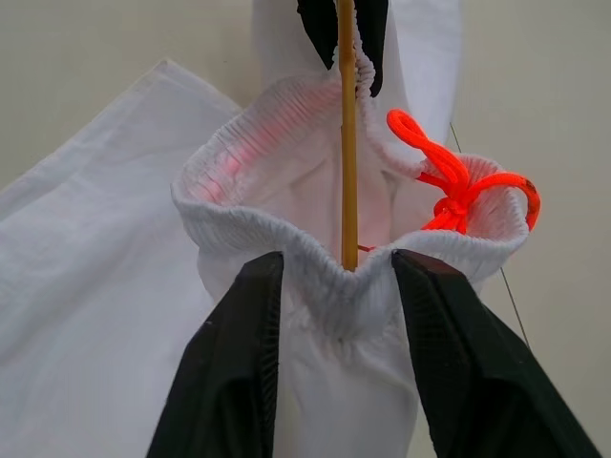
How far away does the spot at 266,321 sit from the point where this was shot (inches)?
3
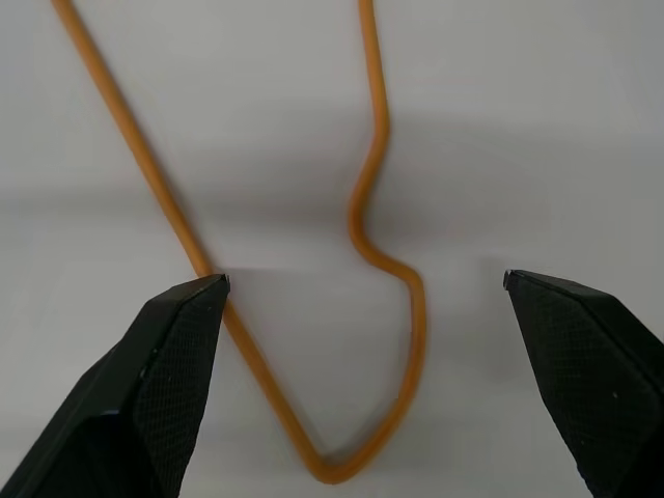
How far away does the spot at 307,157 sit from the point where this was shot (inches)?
4
